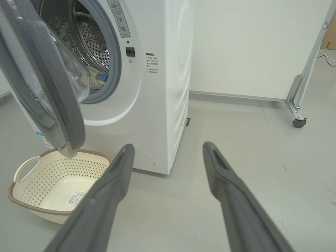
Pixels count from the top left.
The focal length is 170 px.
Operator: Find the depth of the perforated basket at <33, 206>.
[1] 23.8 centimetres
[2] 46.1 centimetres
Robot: [2]
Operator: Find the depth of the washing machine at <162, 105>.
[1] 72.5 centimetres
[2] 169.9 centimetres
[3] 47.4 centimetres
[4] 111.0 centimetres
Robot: [3]
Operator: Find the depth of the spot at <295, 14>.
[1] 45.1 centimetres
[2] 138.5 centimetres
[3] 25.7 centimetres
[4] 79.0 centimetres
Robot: [4]
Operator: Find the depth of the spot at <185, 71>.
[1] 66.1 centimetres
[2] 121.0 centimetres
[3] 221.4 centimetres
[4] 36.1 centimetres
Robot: [1]
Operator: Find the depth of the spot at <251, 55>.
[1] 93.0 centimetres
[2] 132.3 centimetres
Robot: [1]
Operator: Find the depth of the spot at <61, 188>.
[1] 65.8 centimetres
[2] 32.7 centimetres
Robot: [1]
